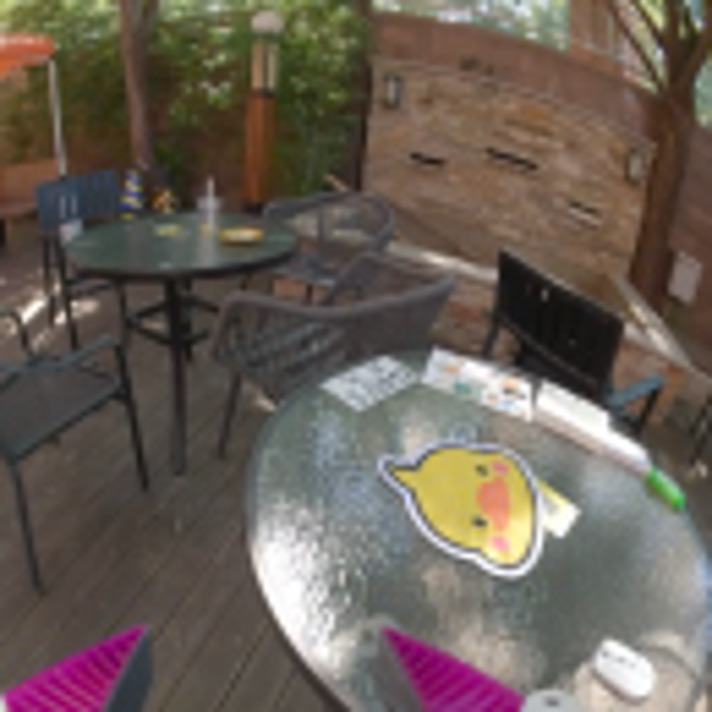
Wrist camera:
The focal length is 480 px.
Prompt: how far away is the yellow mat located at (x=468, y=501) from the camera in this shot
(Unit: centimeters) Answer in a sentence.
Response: The distance between the lens and the yellow mat located at (x=468, y=501) is 60.6 centimeters.

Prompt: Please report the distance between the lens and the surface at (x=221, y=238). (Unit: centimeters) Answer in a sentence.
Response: The z-distance from the camera to the surface at (x=221, y=238) is 152.0 centimeters.

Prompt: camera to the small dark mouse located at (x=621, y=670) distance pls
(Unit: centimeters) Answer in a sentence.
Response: The distance from the camera to the small dark mouse located at (x=621, y=670) is 38.3 centimeters.

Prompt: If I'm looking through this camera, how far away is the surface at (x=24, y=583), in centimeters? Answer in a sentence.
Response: The camera is separated from the surface at (x=24, y=583) by 100.8 centimeters.

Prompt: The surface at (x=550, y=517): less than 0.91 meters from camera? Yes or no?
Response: Yes.

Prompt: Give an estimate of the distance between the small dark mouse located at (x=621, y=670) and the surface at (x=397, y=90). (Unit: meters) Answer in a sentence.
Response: The direct distance between the small dark mouse located at (x=621, y=670) and the surface at (x=397, y=90) works out to 4.447 meters.

